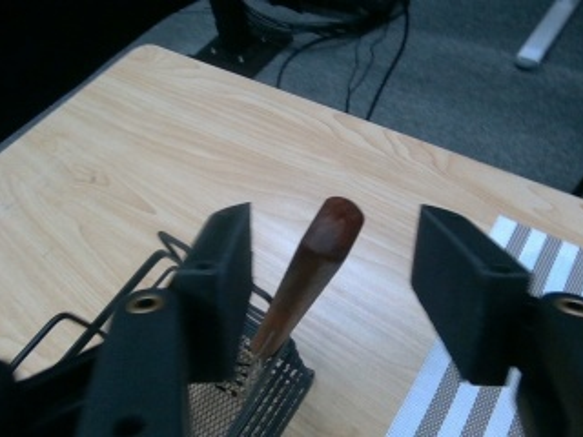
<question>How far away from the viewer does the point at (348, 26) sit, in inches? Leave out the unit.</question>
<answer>59</answer>
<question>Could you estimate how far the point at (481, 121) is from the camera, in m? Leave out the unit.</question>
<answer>1.18</answer>
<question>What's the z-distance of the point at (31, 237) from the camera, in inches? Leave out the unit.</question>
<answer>15</answer>
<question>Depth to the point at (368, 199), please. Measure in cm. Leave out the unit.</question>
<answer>35</answer>
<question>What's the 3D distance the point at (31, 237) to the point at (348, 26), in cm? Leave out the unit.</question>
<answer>142</answer>
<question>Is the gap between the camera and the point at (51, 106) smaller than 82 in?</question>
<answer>Yes</answer>
